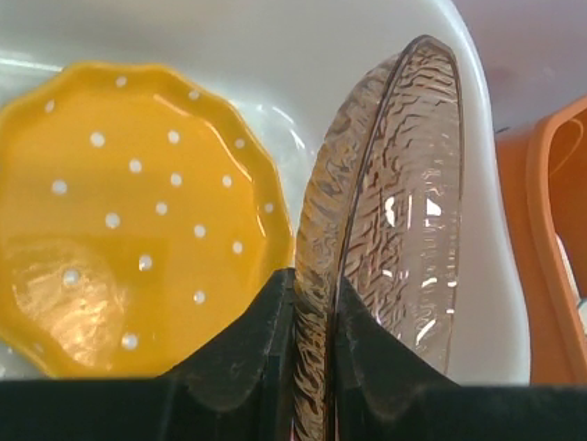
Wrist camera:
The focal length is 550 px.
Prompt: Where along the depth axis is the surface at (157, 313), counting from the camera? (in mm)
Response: 313 mm

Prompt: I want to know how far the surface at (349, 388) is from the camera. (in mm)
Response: 74 mm

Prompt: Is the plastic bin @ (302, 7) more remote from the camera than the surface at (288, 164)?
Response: no

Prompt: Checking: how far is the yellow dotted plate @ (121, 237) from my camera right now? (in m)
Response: 0.307 m

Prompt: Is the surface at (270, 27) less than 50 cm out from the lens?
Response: yes

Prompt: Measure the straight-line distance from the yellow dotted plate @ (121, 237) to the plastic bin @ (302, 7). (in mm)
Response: 167 mm

